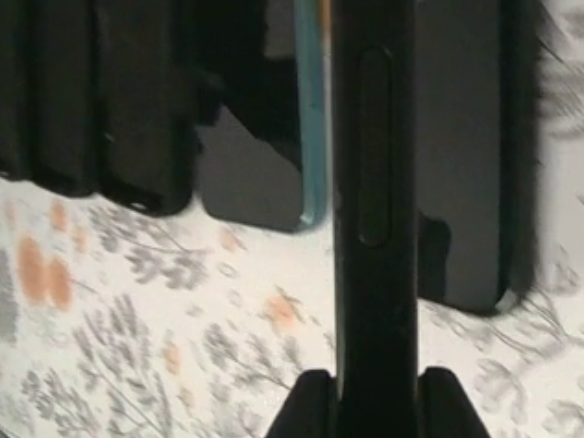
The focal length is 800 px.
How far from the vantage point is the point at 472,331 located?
0.727 feet

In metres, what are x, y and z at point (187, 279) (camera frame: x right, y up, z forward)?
(-0.042, -0.025, 0.342)

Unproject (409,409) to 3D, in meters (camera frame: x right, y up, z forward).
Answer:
(0.011, -0.018, 0.077)

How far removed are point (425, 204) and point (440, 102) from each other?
0.029m

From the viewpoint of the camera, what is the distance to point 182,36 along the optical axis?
1.004 ft

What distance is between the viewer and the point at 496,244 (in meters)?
0.200

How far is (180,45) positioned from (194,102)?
0.078 ft

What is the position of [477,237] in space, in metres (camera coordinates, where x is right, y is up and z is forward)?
(0.049, -0.005, 0.205)

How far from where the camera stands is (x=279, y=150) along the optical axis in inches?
10.53

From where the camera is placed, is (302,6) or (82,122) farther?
(82,122)

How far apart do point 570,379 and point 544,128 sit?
0.063 m

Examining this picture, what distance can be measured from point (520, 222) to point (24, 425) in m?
0.408

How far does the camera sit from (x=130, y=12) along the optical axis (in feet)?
1.128

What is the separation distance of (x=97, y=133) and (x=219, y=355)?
0.407 feet

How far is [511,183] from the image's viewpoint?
19.7cm

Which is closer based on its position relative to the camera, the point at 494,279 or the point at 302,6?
the point at 494,279

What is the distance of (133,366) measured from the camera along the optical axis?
15.39 inches

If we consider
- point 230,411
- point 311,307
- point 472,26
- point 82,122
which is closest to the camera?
point 472,26

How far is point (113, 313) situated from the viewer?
404mm

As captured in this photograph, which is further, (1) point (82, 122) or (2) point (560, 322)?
(1) point (82, 122)

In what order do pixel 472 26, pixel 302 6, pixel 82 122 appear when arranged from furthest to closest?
pixel 82 122
pixel 302 6
pixel 472 26

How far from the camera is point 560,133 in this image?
0.621 ft
